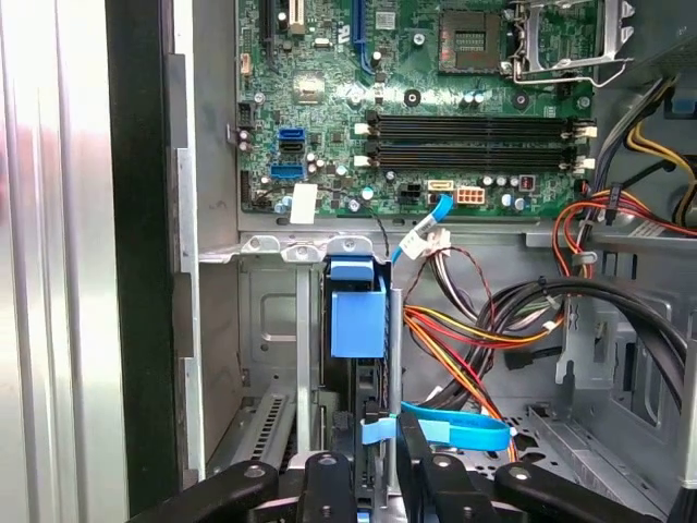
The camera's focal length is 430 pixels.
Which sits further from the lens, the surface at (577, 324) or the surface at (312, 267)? The surface at (577, 324)
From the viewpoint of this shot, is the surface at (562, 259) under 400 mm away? Yes
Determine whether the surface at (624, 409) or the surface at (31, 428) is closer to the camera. The surface at (624, 409)
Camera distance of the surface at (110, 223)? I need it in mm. Approx. 324 mm
